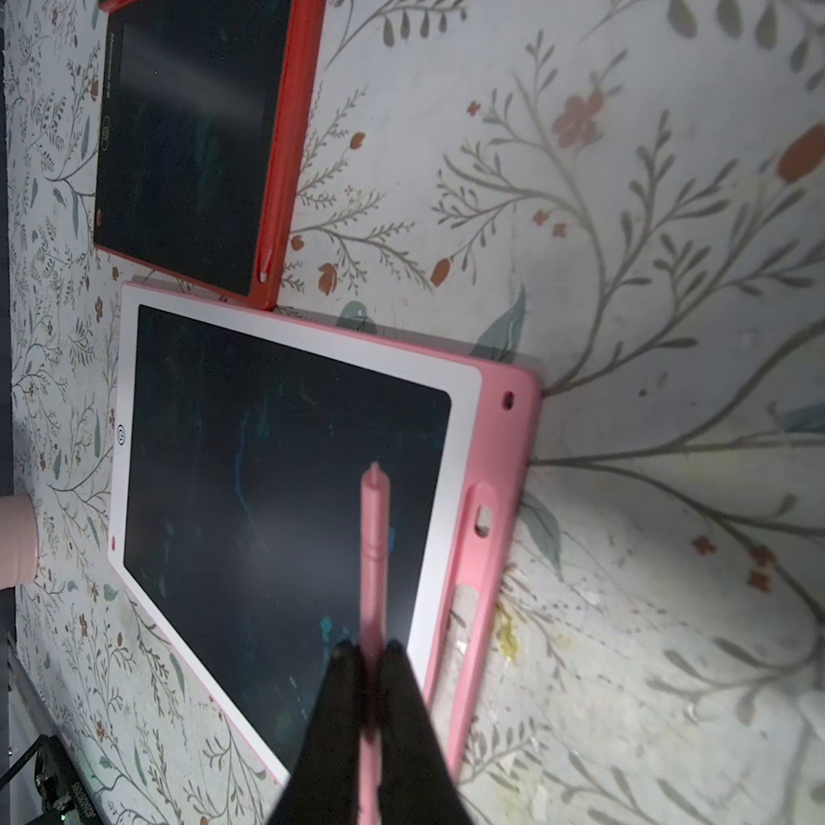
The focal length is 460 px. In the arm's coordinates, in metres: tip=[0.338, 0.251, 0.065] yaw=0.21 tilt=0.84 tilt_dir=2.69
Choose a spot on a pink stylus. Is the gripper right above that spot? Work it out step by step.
Pink stylus: at (375, 500)
Where the gripper would land: (499, 594)
Error right in the picture ~ 0.003 m
Error up in the picture ~ 0.033 m
Picture right, in the arm's axes = (cos(yaw), sin(yaw)) = (cos(0.21), sin(0.21)) = (0.978, 0.208)
Picture up, in the arm's axes = (-sin(yaw), cos(yaw)) = (-0.208, 0.978)
Move = error right * picture right + error up * picture up = 0.003 * (0.978, 0.208) + 0.033 * (-0.208, 0.978) = (-0.004, 0.033) m
Target = tip + move = (0.338, 0.251) + (-0.004, 0.033) = (0.334, 0.284) m
Distance to move = sqrt((-0.004)**2 + 0.033**2) = 0.033 m
Lined up (within 0.02 m)? 0.033 >= 0.02, so no
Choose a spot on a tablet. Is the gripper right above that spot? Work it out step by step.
Tablet: at (265, 405)
Where the gripper would land: (499, 594)
Error right in the picture ~ -0.109 m
Error up in the picture ~ 0.052 m
Picture right, in the arm's axes = (cos(yaw), sin(yaw)) = (cos(0.21), sin(0.21)) = (0.978, 0.208)
Picture up, in the arm's axes = (-sin(yaw), cos(yaw)) = (-0.208, 0.978)
Move = error right * picture right + error up * picture up = -0.109 * (0.978, 0.208) + 0.052 * (-0.208, 0.978) = (-0.117, 0.028) m
Target = tip + move = (0.338, 0.251) + (-0.117, 0.028) = (0.221, 0.279) m
Distance to move = sqrt((-0.117)**2 + 0.028**2) = 0.120 m
Lined up (within 0.02 m)? 0.120 >= 0.02, so no
